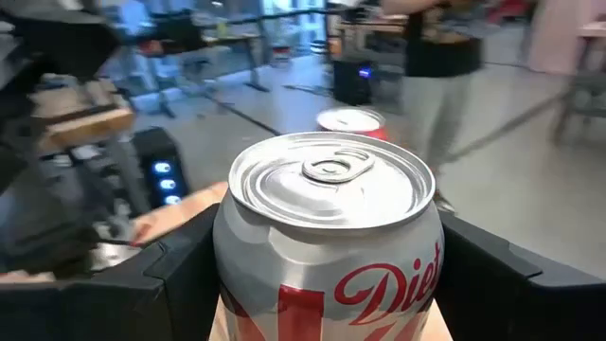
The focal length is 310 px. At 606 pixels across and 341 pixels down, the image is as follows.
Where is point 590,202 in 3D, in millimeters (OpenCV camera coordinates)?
(1653, 197, 1738)

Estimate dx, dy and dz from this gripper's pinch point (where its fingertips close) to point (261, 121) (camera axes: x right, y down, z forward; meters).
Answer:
(-0.438, -0.521, 3.248)

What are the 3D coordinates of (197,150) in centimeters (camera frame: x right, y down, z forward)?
(-98.9, -16.9, 293.5)

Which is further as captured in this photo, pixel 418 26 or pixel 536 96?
pixel 536 96

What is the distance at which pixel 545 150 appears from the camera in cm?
226.0

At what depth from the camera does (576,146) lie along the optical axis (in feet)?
7.367

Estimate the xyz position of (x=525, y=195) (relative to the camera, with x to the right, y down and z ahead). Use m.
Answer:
(1.373, 0.170, 1.858)

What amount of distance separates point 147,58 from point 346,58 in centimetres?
240.1

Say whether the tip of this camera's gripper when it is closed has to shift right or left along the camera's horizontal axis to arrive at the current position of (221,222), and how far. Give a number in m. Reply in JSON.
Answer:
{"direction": "left", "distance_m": 0.031}

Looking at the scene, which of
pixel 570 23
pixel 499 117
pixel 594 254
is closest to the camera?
pixel 594 254

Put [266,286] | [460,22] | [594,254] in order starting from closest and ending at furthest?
[266,286], [460,22], [594,254]

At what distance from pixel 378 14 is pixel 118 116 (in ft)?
9.177

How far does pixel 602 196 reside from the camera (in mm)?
1764

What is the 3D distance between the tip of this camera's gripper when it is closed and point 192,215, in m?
0.579

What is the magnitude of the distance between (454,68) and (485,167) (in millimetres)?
1239

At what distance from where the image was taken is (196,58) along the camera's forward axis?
3998mm

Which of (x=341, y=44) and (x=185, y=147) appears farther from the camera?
(x=341, y=44)

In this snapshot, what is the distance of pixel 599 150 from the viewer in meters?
2.172

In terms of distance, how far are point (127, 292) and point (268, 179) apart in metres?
0.039

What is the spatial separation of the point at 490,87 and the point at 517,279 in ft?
13.652

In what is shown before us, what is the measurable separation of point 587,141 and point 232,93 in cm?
385.3

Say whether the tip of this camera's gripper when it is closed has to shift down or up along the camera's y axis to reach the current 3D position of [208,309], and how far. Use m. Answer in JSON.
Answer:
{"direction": "down", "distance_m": 0.020}

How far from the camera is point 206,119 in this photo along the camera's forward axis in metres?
3.642

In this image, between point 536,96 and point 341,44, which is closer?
point 536,96

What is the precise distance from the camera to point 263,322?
2.75 inches

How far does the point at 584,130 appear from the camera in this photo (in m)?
2.428

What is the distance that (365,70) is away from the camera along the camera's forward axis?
3.294 metres
